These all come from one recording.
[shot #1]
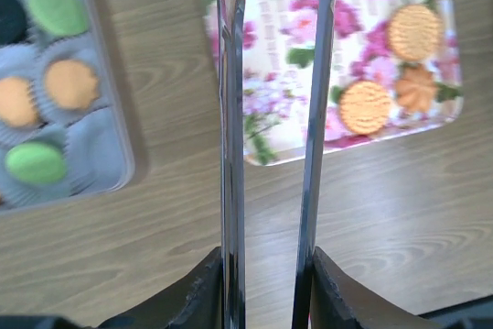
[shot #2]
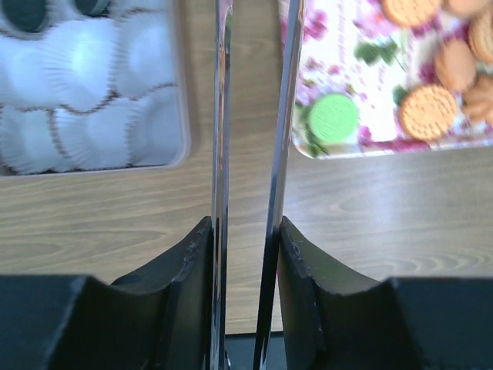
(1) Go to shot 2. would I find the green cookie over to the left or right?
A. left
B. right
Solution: B. right
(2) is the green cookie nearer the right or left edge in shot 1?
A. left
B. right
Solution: A. left
